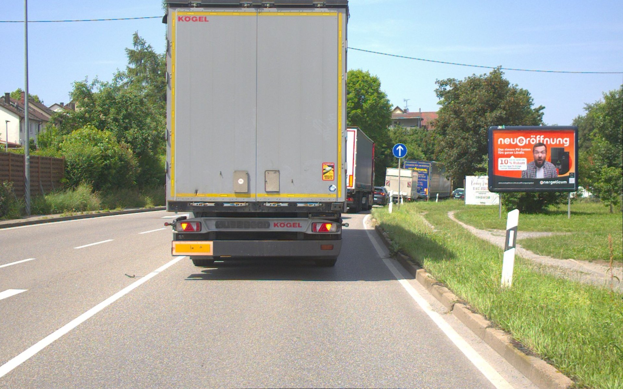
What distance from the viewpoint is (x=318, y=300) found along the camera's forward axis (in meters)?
13.4

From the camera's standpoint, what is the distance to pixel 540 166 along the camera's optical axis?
158 feet

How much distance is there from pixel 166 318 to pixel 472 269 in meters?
5.22

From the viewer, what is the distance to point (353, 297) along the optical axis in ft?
45.0

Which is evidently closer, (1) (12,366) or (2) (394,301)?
(1) (12,366)

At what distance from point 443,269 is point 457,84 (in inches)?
2570

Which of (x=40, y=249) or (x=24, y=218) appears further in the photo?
(x=24, y=218)

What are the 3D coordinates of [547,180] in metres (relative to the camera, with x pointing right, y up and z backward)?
(10.32, 0.42, -48.20)

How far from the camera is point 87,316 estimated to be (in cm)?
1171

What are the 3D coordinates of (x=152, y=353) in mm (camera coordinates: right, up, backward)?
(-1319, -1362, -9325)

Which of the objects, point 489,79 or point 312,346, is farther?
point 489,79

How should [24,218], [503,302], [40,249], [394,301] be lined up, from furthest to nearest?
[24,218] > [40,249] > [394,301] > [503,302]

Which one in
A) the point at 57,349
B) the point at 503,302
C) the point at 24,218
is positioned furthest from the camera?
the point at 24,218

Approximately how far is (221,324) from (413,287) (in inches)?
182

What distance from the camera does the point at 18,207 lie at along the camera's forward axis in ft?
112

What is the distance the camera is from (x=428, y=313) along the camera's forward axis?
40.3ft

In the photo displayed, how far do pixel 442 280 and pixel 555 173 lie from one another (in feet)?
115

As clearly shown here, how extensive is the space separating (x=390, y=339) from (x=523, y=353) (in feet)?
6.05

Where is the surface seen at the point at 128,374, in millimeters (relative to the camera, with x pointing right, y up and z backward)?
(-1365, -1385, -8413)

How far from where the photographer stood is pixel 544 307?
10.9 metres

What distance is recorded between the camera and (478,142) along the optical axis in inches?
2775

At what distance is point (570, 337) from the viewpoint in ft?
28.9

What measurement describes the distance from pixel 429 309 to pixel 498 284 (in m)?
0.91
